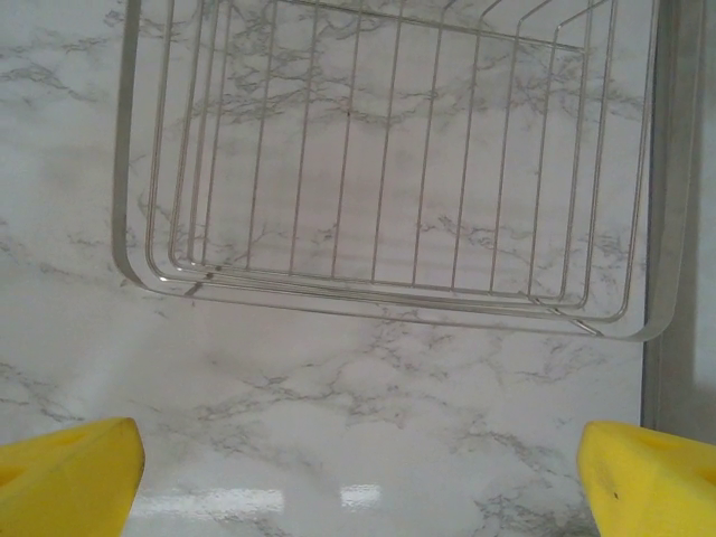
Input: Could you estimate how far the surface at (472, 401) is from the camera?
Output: That's 35.5 cm.
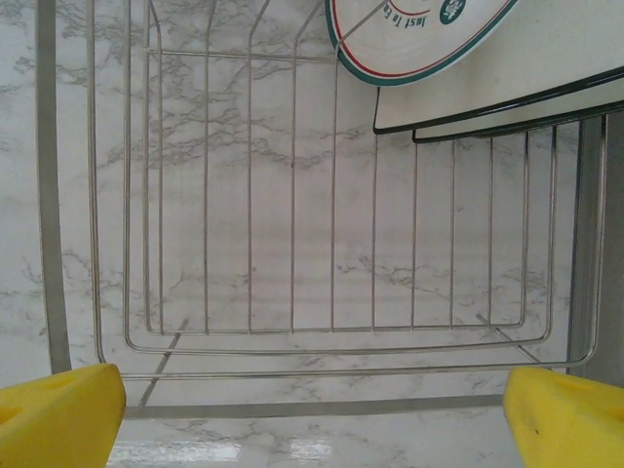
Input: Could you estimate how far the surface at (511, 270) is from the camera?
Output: That's 31.7 cm.
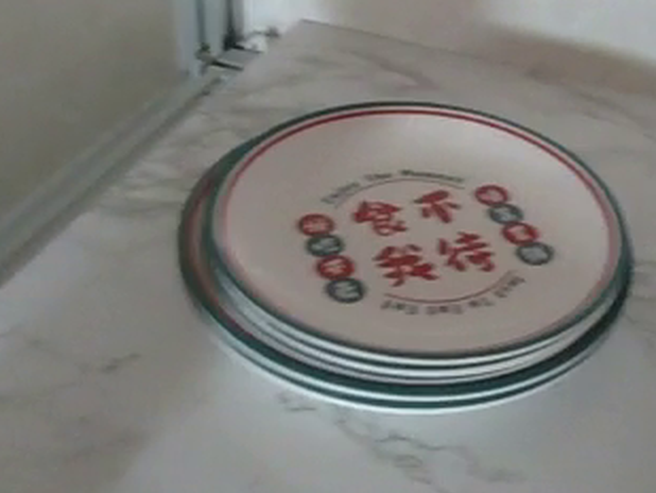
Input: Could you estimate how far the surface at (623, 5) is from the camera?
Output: That's 50.8 cm.
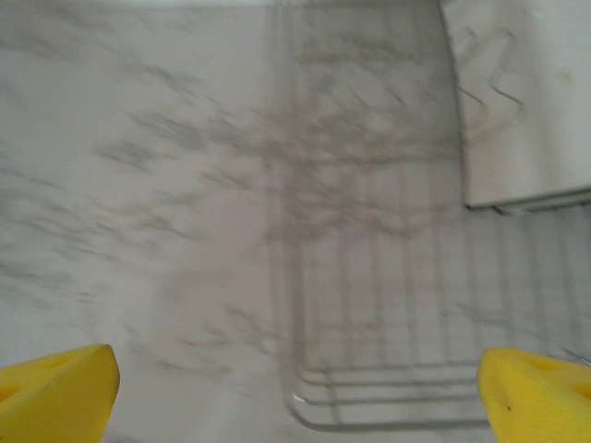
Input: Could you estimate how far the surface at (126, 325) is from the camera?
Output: That's 35.7 cm.
